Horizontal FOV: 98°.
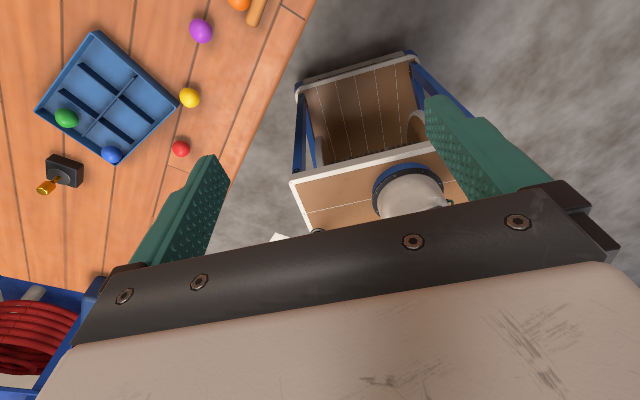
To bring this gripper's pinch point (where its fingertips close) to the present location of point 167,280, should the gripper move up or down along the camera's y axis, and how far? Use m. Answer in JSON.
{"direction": "down", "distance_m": 0.050}

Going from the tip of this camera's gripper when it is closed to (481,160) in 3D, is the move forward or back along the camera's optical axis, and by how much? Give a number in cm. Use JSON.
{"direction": "back", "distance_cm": 5.8}

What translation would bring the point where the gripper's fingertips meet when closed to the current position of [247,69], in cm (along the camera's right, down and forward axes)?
(-13.3, -21.0, 36.5)

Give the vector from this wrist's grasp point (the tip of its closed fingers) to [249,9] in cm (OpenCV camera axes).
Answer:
(-11.0, -26.9, 29.0)

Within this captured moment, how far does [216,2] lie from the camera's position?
0.448 metres

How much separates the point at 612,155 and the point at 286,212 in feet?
6.752

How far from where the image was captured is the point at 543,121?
154.3 cm

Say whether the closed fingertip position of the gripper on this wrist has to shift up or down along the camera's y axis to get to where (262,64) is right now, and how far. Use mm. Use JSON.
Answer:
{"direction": "up", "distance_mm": 217}

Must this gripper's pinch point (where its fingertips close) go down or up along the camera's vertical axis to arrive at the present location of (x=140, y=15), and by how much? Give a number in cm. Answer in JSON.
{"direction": "up", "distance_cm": 27.1}

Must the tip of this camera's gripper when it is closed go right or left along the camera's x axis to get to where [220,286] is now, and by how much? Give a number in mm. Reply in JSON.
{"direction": "left", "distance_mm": 22}

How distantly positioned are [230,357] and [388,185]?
654mm

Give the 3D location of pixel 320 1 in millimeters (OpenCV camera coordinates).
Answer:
(2, -821, 1156)

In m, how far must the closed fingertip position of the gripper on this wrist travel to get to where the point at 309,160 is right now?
1.525

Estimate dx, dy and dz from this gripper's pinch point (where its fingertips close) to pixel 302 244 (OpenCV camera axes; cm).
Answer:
(-0.3, 4.1, -8.2)

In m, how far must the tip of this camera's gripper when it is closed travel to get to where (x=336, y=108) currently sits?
1.219

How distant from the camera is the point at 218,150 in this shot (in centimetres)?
62.3

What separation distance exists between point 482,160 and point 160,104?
0.610 m

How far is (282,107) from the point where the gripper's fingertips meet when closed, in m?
1.383

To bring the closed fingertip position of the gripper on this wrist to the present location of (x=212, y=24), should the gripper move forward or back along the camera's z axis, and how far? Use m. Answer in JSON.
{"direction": "forward", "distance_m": 0.318}

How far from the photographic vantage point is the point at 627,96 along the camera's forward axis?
1464 mm
